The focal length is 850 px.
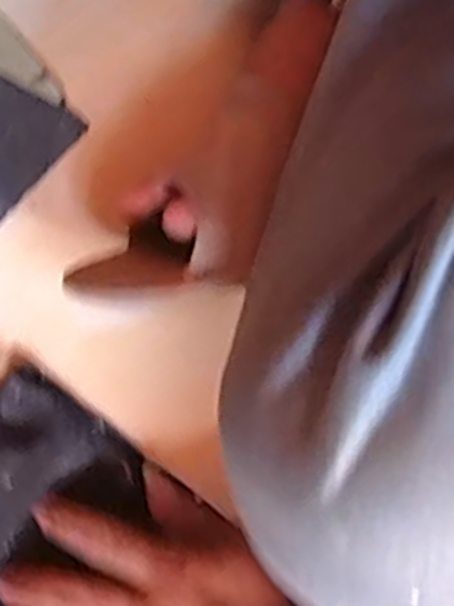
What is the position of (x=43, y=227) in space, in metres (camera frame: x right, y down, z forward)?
(-0.099, -0.040, 0.450)

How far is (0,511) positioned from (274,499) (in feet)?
0.710

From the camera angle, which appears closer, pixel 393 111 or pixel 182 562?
pixel 393 111

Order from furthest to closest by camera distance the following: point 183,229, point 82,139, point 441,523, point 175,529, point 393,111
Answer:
point 82,139
point 175,529
point 183,229
point 393,111
point 441,523

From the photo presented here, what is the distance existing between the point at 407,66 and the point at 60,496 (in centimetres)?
25.9

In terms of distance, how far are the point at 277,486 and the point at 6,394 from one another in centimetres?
21.6

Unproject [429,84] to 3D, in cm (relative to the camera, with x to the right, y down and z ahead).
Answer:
(7.4, -8.1, 31.8)

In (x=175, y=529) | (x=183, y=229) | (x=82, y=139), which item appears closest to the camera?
(x=183, y=229)

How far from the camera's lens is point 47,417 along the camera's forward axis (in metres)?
0.429

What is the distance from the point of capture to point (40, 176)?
0.454m

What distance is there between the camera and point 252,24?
18.18 inches

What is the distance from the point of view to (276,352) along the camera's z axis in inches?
10.61

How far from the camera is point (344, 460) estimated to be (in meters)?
0.240

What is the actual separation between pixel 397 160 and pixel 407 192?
20mm

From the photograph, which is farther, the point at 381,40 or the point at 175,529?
the point at 175,529

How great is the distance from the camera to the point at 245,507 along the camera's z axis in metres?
0.266

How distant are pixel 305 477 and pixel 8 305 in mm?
246

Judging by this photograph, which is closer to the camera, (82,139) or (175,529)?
(175,529)

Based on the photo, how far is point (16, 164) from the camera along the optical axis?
17.82 inches

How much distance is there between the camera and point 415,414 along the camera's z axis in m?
0.240

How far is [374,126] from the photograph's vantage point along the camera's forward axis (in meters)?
0.314

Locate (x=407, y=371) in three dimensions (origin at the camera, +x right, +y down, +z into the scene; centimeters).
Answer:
(4.9, 1.8, 24.3)

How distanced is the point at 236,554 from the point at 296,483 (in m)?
0.154
